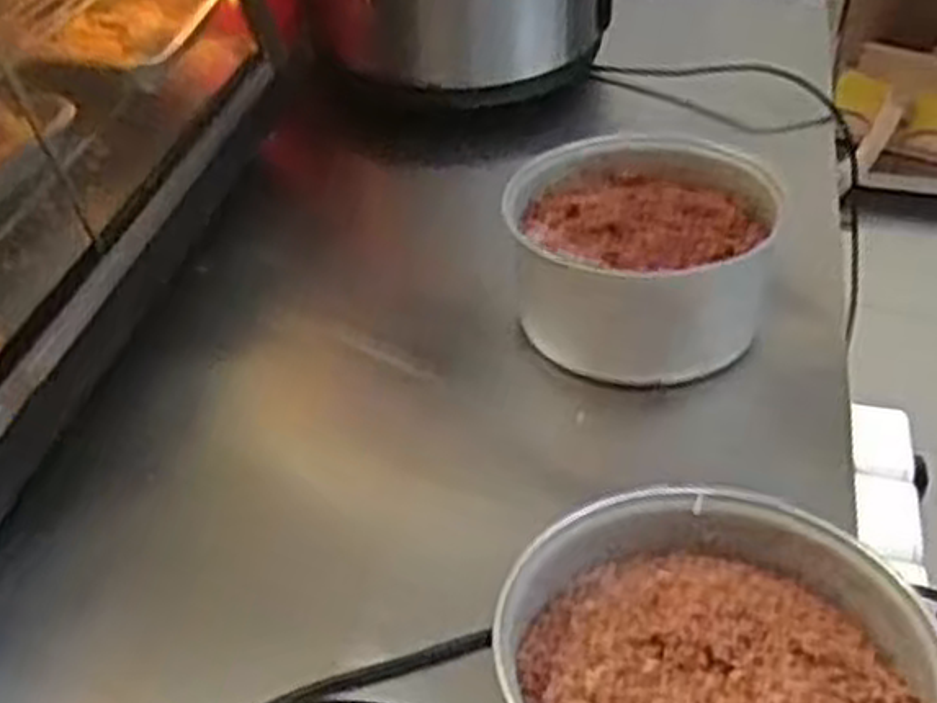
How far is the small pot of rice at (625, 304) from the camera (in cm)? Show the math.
Opposite edges: (501, 216), (781, 216)
Real size ≈ 25.3 cm
Size in the image = 781 − 501 = 280 px
Focal length ≈ 1180 px
Depth = focal length × real size / size in the image = 1180 × 25.3 / 280 = 106.6 cm
